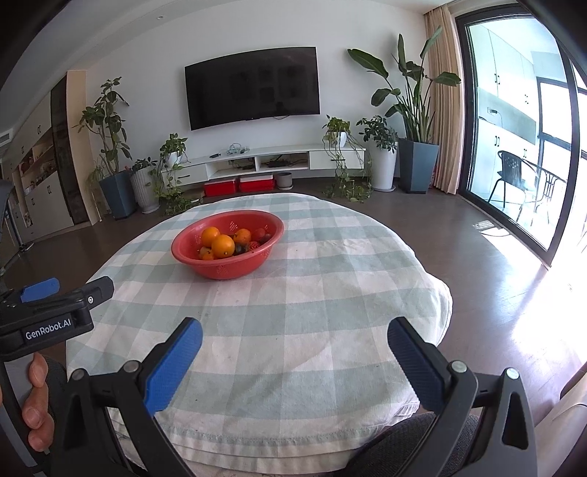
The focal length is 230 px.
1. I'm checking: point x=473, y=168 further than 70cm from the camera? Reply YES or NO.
YES.
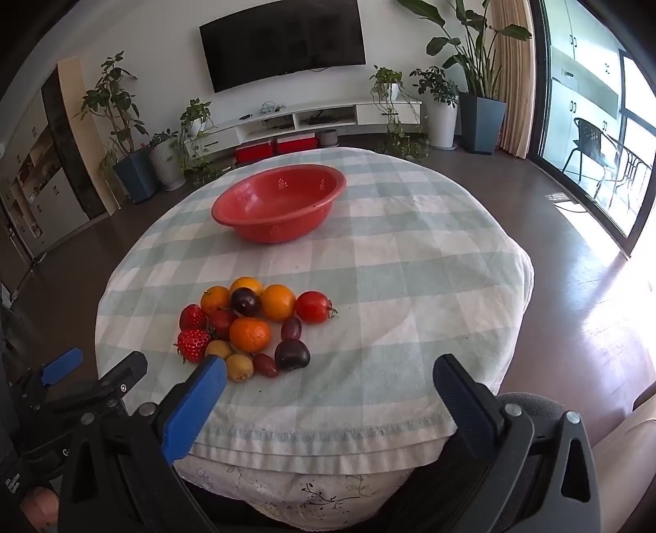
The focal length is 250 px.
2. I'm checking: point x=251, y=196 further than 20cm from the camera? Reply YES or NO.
YES.
